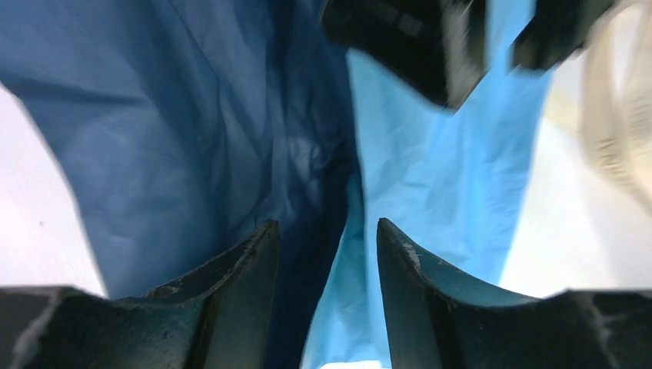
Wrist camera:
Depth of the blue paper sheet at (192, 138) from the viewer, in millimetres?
around 200 mm
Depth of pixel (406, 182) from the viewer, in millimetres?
around 213 mm
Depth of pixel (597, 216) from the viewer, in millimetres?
around 279 mm
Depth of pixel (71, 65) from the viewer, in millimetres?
around 173 mm
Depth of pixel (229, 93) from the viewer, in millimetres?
around 214 mm
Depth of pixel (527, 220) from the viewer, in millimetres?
around 267 mm
